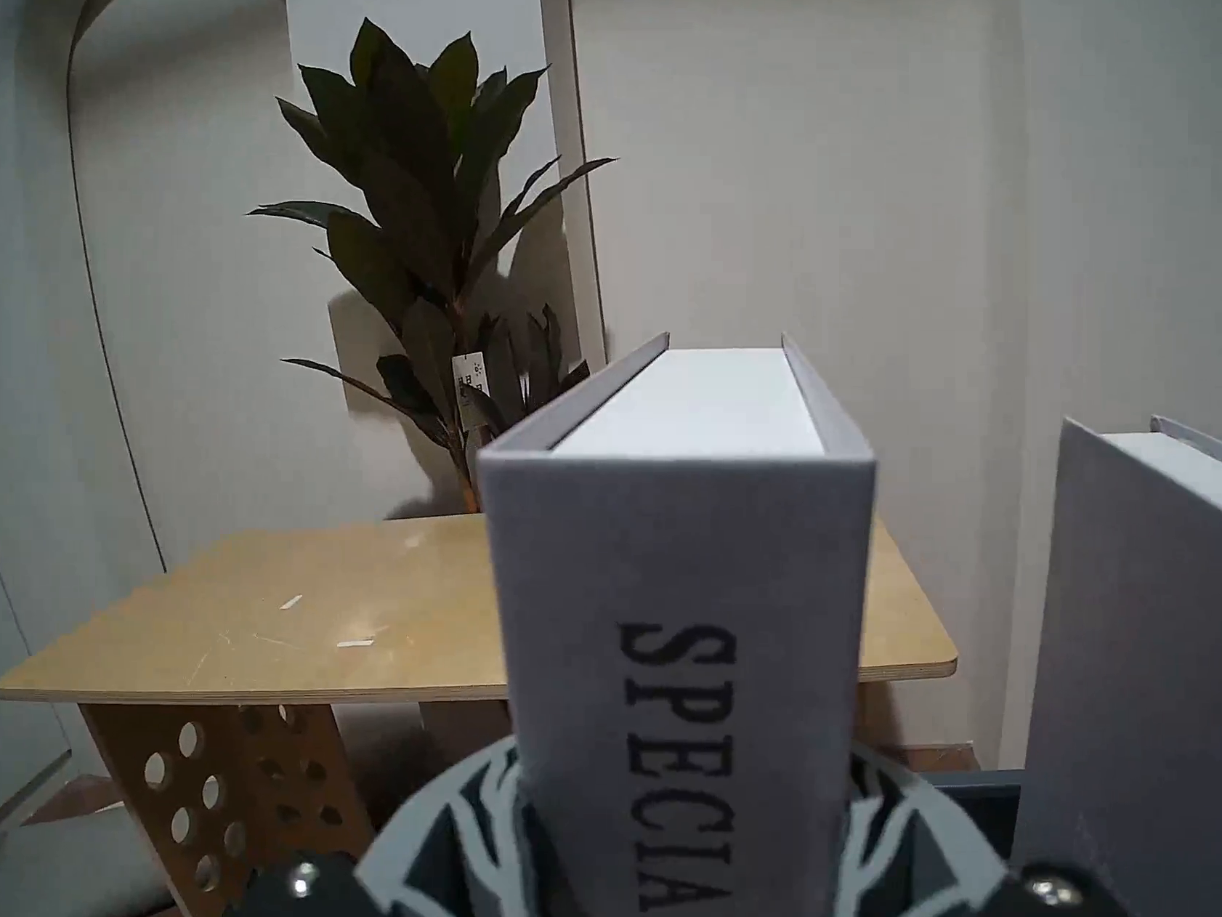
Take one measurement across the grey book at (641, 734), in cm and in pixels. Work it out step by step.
True span ≈ 4.7 cm
Endpoints: (514, 724), (847, 752)
Apparent span = √((847 − 514)² + (752 − 724)²) = 334 px
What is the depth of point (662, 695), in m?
0.10
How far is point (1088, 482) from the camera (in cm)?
19.2
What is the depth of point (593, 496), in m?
0.09
